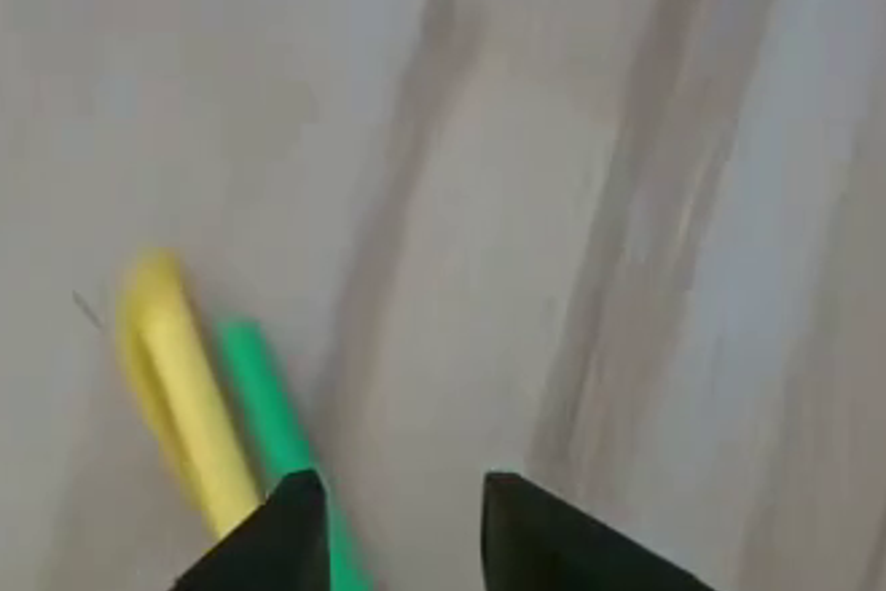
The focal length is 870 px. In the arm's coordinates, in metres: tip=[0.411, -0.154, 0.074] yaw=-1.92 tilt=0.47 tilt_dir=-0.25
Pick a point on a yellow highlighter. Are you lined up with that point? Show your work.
Yellow highlighter: at (162, 353)
Going straight down, the gripper lands at: (384, 486)
Error right in the image ≈ -0.045 m
Error up in the image ≈ 0.027 m
Image right, in the arm's axes = (cos(yaw), sin(yaw)) = (cos(-1.92), sin(-1.92)) = (-0.342, -0.940)
Image up, in the arm's axes = (-sin(yaw), cos(yaw)) = (0.940, -0.342)
Move = error right * image right + error up * image up = -0.045 * (-0.342, -0.940) + 0.027 * (0.940, -0.342) = (0.041, 0.033) m
Target = tip + move = (0.411, -0.154) + (0.041, 0.033) = (0.452, -0.121) m
Distance to move = sqrt(0.041^2 + 0.033^2) = 0.053 m
Lined up (within 0.02 m)? 0.053 >= 0.02, so no
